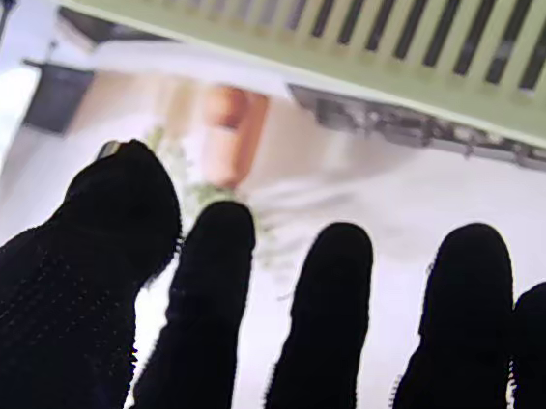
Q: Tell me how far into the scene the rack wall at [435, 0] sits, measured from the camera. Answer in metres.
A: About 0.36 m
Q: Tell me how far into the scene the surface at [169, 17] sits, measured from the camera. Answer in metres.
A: About 0.42 m
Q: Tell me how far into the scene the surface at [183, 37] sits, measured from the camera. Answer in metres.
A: About 0.41 m
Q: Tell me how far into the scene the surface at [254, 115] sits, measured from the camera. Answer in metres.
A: About 0.73 m
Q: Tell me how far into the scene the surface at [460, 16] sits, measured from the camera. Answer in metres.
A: About 0.35 m
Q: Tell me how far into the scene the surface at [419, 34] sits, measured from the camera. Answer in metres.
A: About 0.36 m
